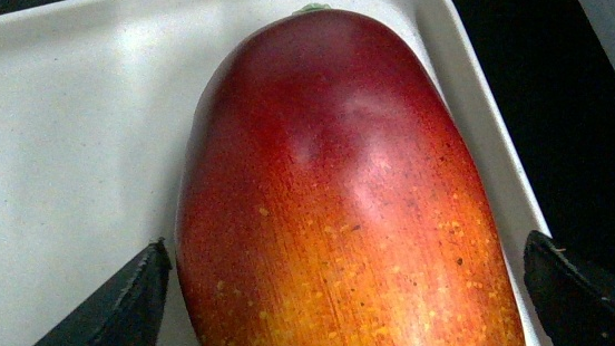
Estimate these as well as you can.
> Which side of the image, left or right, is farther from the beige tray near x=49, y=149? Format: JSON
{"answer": "right"}
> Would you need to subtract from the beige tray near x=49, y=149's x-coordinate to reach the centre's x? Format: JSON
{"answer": "no"}
